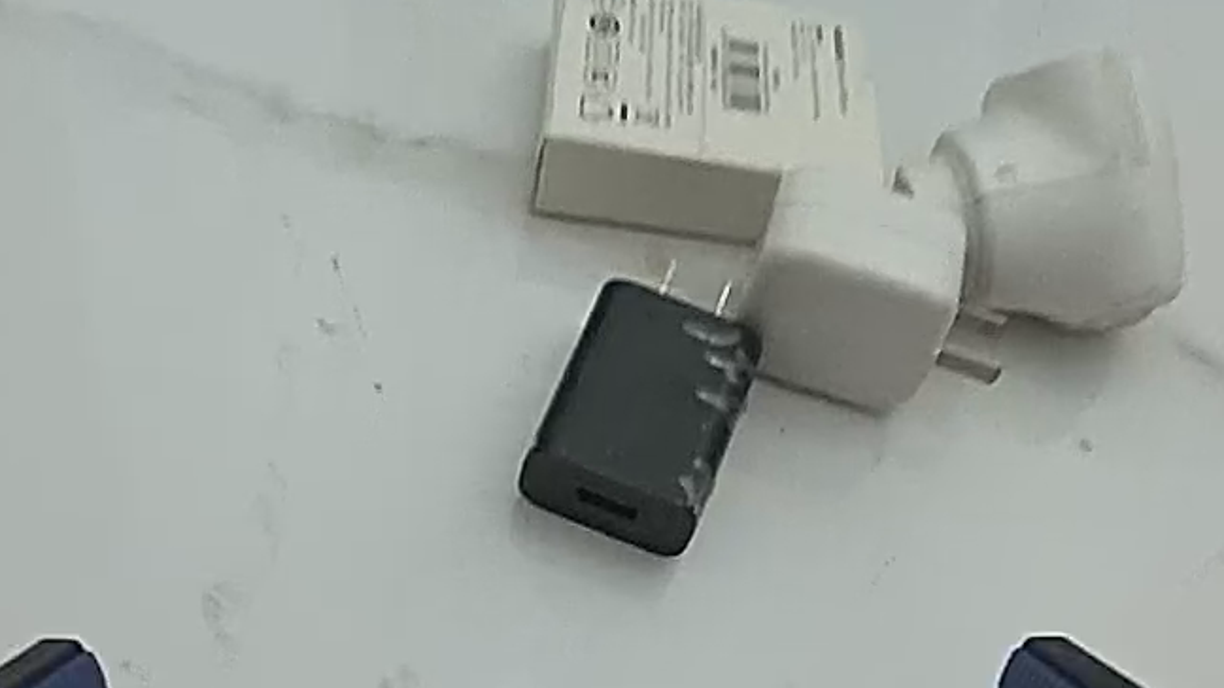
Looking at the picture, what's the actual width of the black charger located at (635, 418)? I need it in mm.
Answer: 33 mm
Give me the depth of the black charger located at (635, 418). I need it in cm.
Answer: 25.9 cm
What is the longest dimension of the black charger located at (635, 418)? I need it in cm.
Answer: 4.8 cm
